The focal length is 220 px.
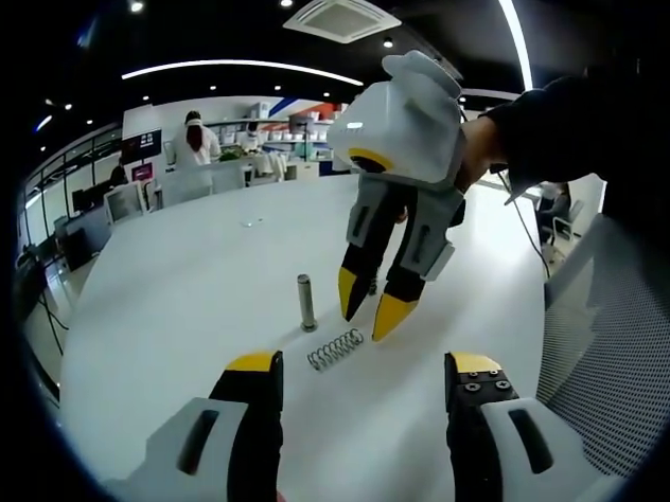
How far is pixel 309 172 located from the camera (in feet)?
8.95

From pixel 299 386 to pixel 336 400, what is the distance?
32 millimetres

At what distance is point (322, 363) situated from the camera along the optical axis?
6.82 inches

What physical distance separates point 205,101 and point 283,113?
60.72 inches

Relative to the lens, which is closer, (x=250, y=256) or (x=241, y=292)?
(x=241, y=292)

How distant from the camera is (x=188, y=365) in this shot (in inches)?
5.94

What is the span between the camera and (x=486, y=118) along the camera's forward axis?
5.70 inches

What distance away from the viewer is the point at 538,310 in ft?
0.69

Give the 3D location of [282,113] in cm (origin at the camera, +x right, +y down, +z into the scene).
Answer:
(-103.1, -258.7, 357.4)

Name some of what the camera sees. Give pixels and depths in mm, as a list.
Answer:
- small steel spring (335, 348): 189 mm

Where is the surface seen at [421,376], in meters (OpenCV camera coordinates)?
(0.071, 0.106, 0.156)

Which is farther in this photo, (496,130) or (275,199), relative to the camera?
(275,199)

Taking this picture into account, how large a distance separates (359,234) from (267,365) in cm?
12.5

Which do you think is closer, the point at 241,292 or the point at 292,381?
the point at 292,381

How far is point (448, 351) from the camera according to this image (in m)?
0.18

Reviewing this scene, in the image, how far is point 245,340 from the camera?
19.2 cm

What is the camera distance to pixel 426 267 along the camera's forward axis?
144 mm

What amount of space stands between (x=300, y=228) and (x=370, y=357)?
358 millimetres
